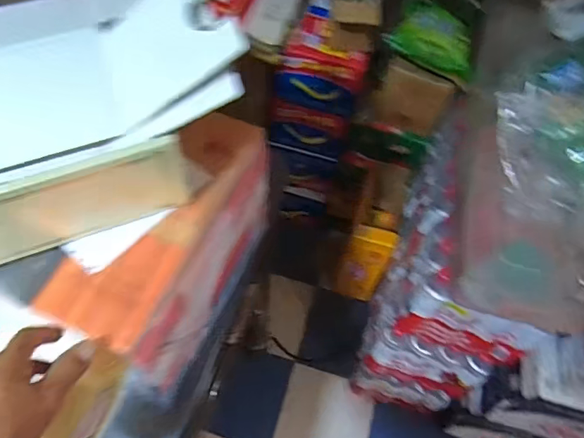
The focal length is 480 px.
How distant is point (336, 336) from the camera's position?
60.72 inches

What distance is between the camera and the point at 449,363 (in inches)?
40.66

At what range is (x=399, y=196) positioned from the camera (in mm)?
1278

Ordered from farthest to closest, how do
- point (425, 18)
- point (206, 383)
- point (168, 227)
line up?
point (425, 18), point (206, 383), point (168, 227)

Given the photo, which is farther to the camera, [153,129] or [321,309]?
[321,309]

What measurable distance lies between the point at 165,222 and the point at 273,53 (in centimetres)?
71.7

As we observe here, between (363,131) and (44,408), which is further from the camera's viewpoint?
(363,131)

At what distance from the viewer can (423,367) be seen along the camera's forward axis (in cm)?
106.2

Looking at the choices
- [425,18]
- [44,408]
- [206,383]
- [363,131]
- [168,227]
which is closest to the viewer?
[44,408]

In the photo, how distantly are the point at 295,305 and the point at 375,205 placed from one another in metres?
0.406

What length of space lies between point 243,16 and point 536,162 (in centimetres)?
68.3

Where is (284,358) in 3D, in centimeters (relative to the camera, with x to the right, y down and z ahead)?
(-2.0, 39.1, 134.5)

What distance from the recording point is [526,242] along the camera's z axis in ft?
2.533

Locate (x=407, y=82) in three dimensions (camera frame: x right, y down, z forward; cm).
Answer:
(25.5, -30.0, 105.9)

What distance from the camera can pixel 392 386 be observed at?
3.925 ft

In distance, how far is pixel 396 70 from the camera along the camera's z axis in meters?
1.059

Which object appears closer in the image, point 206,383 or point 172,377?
point 172,377

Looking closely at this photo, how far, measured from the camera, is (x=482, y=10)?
1.054 m

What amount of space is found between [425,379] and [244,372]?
48.8 cm

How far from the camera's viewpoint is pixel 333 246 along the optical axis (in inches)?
56.80

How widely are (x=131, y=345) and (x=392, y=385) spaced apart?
91.8 centimetres

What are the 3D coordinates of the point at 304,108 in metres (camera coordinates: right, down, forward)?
(0.032, -0.279, 1.218)

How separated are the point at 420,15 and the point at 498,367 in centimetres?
74.4
